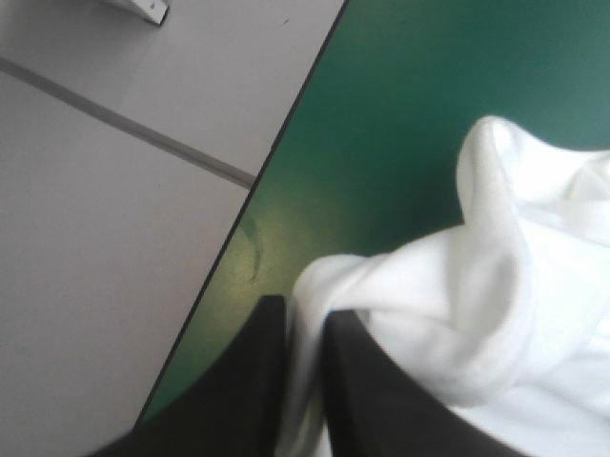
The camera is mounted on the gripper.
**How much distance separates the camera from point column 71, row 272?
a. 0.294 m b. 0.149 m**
a

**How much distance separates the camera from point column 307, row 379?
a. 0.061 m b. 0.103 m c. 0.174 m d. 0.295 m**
b

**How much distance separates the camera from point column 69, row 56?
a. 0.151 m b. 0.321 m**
b

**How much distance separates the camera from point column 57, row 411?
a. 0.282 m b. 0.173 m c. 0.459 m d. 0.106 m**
a

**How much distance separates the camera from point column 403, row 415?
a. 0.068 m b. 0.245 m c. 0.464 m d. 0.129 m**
a

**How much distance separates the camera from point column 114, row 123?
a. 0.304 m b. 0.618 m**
a

